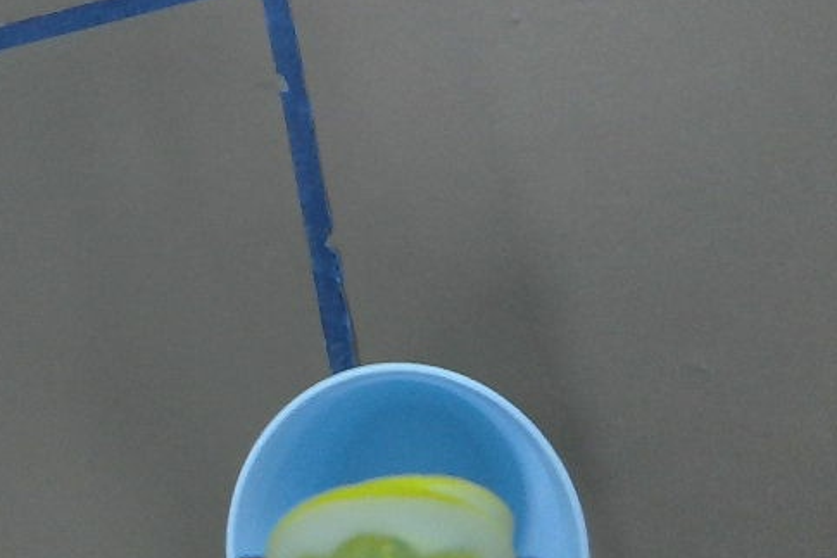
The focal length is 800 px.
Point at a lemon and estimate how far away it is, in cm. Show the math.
Location: (401, 531)
Endpoints: (273, 531), (511, 531)
Apparent size = 511 - 273 = 238 px
Actual size ≈ 4.2 cm
Depth = focal length × actual size / apparent size = 800 × 4.2 / 238 = 14.1 cm
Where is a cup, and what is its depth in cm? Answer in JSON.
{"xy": [382, 418], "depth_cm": 24.3}
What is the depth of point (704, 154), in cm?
25.6
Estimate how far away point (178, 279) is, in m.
0.28
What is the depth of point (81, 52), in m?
0.30
